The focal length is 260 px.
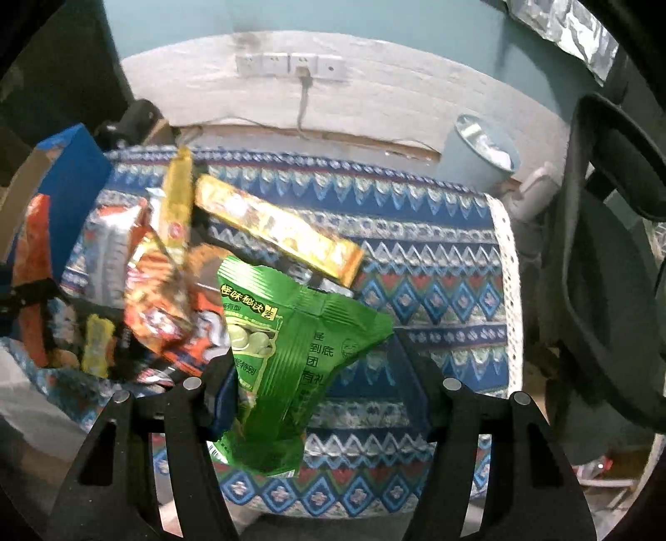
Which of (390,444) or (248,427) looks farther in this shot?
(390,444)

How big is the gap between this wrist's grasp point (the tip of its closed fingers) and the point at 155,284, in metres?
0.125

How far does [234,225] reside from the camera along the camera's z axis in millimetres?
263

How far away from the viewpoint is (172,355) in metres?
0.154

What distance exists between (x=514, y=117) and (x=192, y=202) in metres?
0.964

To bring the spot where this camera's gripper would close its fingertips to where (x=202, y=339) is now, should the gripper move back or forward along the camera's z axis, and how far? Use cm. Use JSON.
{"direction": "forward", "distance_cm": 3.7}

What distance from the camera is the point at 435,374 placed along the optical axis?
0.078m

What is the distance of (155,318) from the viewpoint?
147mm

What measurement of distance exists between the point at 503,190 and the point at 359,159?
61.5 centimetres

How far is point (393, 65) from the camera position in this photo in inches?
21.75

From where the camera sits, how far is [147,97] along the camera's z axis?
2.181 feet

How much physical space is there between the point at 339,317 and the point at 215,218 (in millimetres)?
246

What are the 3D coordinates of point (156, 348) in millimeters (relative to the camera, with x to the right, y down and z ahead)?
(-122, 58, 154)

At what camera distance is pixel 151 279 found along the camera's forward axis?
154mm

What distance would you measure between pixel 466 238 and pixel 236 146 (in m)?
0.850

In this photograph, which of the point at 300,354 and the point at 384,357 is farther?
the point at 384,357

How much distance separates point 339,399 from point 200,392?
0.185m

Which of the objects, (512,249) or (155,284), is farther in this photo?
(512,249)

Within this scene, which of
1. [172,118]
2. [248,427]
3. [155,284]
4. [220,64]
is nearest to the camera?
[248,427]

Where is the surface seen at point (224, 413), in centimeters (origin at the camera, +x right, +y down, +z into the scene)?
(-3.1, 4.6, 6.9)

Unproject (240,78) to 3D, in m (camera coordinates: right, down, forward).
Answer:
(-0.270, -0.630, 0.644)

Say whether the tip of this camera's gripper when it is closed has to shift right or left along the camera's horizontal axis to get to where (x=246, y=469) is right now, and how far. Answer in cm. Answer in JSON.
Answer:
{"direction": "left", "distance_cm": 3.5}

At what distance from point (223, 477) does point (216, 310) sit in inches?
6.09

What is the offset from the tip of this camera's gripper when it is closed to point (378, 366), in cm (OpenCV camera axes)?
(5.5, 6.0, 11.1)

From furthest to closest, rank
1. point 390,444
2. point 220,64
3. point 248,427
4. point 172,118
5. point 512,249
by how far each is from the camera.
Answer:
point 172,118 → point 220,64 → point 512,249 → point 390,444 → point 248,427

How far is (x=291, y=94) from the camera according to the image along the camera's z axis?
0.703 m

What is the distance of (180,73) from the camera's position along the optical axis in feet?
1.958
